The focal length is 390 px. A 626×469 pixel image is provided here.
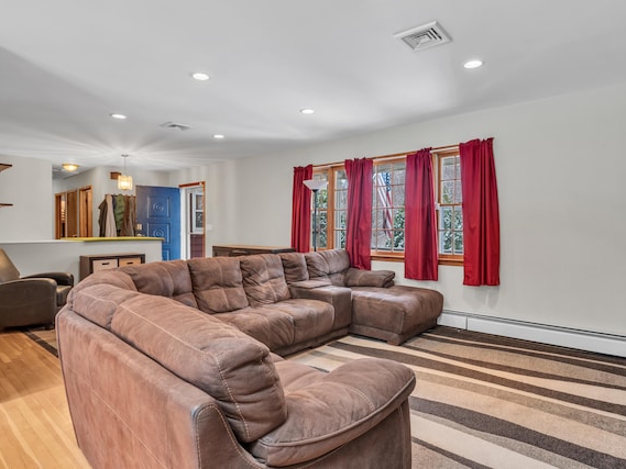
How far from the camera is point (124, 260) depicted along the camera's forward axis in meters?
5.66

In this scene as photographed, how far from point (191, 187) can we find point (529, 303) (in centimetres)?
679

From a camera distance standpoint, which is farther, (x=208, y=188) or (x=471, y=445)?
(x=208, y=188)

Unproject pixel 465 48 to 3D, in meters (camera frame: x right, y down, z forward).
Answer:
(1.10, -1.34, 2.78)

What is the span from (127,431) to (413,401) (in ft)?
6.14

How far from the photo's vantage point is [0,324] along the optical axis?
13.9 feet

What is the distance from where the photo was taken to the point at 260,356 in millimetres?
1137

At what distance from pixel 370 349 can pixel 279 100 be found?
2.63 metres

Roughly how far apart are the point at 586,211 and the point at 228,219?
18.4 feet

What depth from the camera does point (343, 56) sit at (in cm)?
290

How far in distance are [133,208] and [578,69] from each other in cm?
777

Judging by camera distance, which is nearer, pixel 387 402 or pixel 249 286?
pixel 387 402

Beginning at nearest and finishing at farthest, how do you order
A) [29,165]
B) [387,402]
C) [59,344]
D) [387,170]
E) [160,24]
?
1. [387,402]
2. [59,344]
3. [160,24]
4. [387,170]
5. [29,165]

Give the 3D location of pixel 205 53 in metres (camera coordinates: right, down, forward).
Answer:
(-0.79, -1.33, 2.85)

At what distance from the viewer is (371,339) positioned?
4029mm

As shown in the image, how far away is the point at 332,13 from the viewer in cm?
231

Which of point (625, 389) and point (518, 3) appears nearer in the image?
point (518, 3)

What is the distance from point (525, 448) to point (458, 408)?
0.50 metres

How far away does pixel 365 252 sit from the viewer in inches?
201

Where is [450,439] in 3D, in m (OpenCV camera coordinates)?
(0.76, 1.14, 2.14)

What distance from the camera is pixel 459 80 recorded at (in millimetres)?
3379

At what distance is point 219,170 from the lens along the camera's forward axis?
760cm

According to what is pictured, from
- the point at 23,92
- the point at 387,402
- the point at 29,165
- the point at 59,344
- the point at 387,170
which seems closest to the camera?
the point at 387,402
